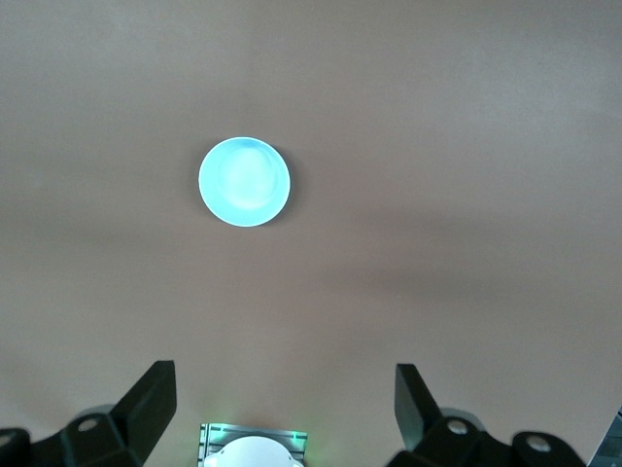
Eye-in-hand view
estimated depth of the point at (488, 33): 49.2 cm
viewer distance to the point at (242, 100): 50.6 cm
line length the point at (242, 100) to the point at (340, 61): 14.0 cm
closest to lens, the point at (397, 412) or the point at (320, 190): the point at (397, 412)
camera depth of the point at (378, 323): 62.3 cm
